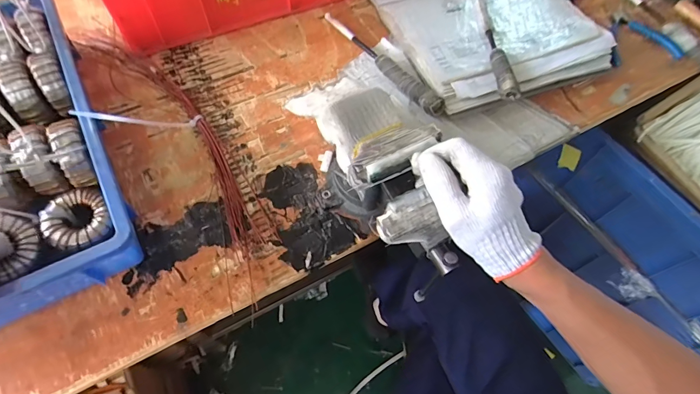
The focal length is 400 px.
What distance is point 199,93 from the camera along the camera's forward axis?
0.592 metres

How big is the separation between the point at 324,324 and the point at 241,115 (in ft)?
2.558

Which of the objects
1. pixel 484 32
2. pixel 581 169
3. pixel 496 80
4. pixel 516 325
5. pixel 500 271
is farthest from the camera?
pixel 581 169

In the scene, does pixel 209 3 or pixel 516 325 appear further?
pixel 209 3

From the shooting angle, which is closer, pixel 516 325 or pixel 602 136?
pixel 516 325

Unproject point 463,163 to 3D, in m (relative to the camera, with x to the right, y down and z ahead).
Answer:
(0.104, -0.030, 0.362)

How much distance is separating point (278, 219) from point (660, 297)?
2.343ft

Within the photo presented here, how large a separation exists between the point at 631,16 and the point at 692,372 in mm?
665

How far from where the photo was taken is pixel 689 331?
0.698m

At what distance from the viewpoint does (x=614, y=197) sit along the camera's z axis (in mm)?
714

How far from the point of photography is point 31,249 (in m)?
0.438

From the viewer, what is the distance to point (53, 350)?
1.366ft

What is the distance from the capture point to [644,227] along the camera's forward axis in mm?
688

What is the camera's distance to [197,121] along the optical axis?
22.11 inches

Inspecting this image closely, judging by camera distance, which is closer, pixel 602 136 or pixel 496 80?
pixel 496 80

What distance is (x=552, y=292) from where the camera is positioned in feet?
1.154

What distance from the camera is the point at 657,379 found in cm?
32.0

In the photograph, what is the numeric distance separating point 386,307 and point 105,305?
0.609 meters

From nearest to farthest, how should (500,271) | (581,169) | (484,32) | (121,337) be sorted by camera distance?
(500,271), (121,337), (484,32), (581,169)

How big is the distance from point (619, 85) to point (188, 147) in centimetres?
65.8

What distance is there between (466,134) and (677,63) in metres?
0.441

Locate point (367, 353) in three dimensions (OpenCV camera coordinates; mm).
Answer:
(49, 443, 1123)

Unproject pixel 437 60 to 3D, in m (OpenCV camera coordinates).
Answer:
(0.132, -0.204, 0.601)
